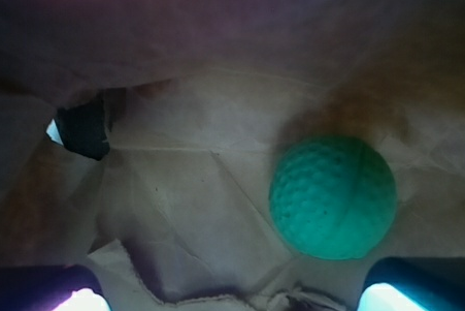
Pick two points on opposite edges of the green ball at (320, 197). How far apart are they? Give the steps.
Actual span ≈ 3.9 cm
Edges: (269, 197), (396, 197)
Apparent span = 396 - 269 = 127 px
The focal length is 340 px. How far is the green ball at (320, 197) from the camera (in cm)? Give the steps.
Distance from the camera = focal length · actual span / apparent span = 340 · 3.9 / 127 = 10.4 cm
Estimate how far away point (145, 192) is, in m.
0.137
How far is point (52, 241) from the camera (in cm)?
13.2
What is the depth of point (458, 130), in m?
0.112
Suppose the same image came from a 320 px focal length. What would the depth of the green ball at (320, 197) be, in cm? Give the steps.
Distance from the camera = focal length · actual span / apparent span = 320 · 3.9 / 127 = 9.8 cm
